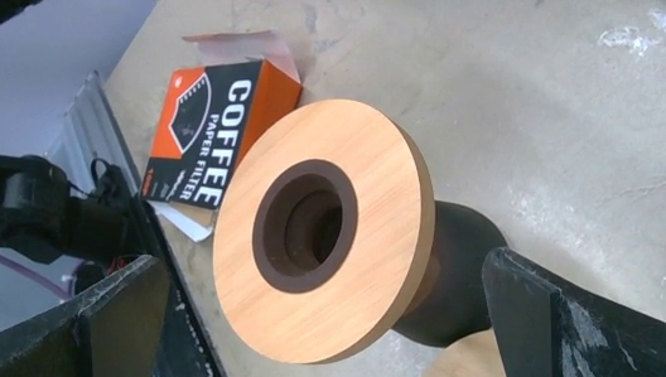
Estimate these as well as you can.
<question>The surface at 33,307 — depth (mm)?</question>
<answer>About 690 mm from the camera.</answer>
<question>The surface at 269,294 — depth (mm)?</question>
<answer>About 246 mm from the camera.</answer>
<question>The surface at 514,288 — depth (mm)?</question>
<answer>About 125 mm from the camera.</answer>
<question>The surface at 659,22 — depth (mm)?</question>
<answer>About 318 mm from the camera.</answer>
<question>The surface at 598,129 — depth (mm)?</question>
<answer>About 322 mm from the camera.</answer>
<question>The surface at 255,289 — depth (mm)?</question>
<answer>About 252 mm from the camera.</answer>
